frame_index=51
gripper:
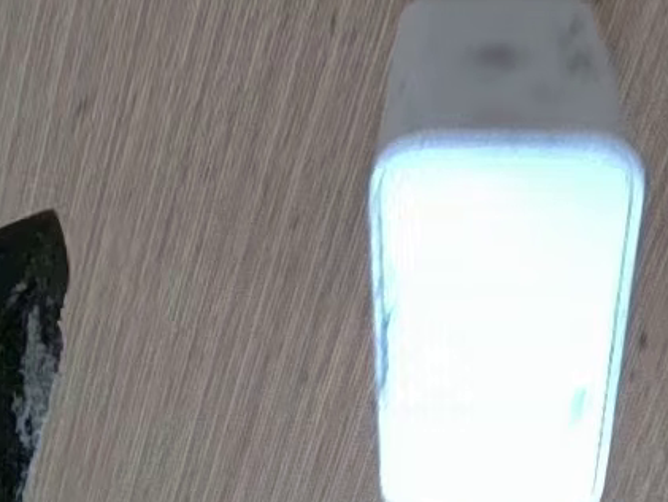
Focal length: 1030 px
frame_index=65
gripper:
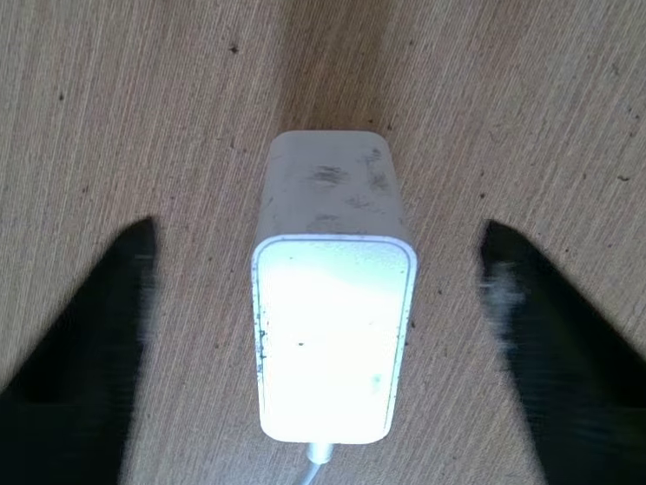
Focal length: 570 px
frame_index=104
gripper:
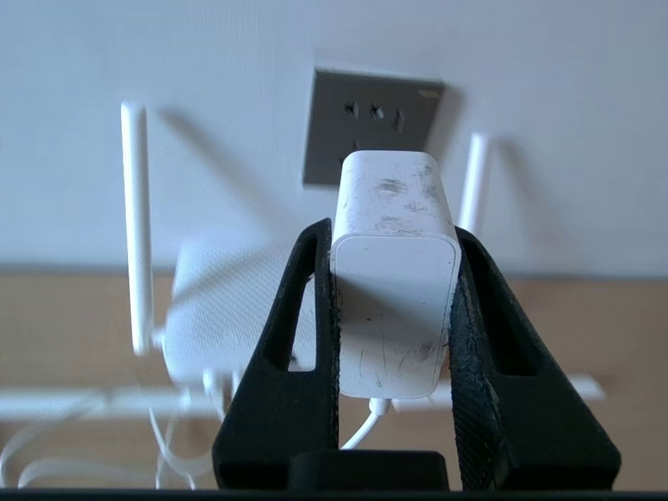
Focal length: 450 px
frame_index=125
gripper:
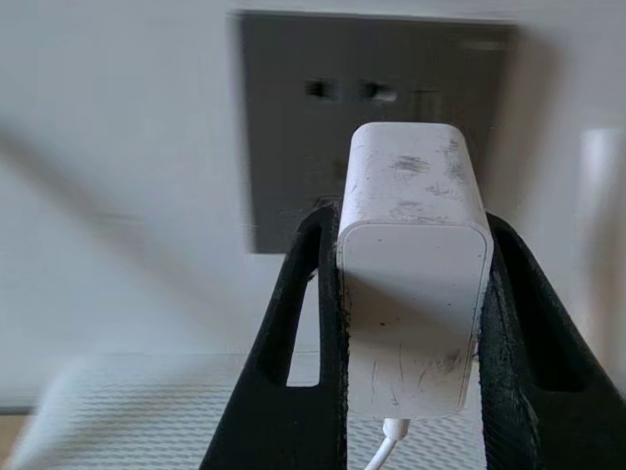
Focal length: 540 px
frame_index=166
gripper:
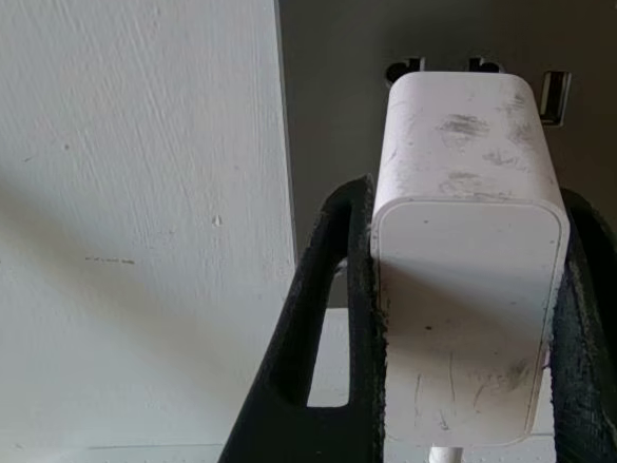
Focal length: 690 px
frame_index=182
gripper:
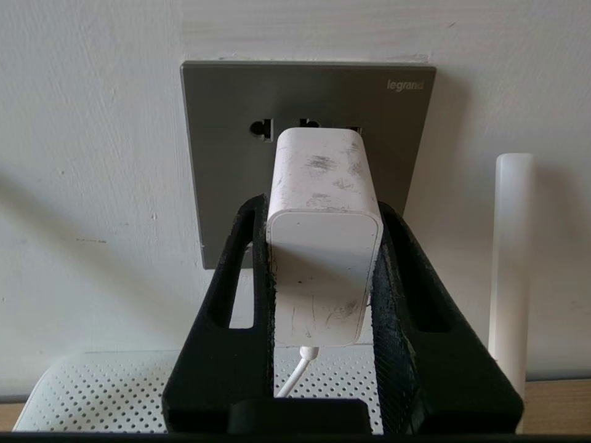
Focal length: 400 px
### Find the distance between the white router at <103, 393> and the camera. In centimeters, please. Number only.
18.9

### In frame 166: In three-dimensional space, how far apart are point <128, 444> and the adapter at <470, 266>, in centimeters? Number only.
16.6

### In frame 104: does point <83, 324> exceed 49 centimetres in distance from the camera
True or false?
false

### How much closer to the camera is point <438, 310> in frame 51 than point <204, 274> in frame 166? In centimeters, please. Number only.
8.7

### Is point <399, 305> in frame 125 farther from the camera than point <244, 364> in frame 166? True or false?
false

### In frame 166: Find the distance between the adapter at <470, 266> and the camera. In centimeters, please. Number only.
10.2

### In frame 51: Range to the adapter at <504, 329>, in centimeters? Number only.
10.6

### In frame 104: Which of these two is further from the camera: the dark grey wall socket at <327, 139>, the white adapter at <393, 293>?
dark grey wall socket

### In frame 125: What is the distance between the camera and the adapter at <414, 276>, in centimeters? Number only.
10.3

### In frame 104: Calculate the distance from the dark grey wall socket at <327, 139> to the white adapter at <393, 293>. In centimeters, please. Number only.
23.3

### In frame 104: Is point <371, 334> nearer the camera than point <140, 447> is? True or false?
true

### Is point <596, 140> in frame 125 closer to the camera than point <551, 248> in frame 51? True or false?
false

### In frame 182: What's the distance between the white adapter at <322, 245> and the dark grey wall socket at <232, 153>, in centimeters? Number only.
6.5

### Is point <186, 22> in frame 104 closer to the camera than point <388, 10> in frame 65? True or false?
false

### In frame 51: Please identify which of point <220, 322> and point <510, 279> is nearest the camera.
point <510, 279>

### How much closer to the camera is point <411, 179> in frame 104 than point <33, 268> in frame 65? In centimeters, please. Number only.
3.1

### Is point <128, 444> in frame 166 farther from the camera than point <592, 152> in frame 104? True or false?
false

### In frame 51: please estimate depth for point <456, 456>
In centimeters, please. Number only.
11.2

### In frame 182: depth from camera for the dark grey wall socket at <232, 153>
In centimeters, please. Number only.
15.1

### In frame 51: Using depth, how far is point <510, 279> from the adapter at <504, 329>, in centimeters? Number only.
0.5

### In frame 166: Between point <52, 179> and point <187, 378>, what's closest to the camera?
point <52, 179>

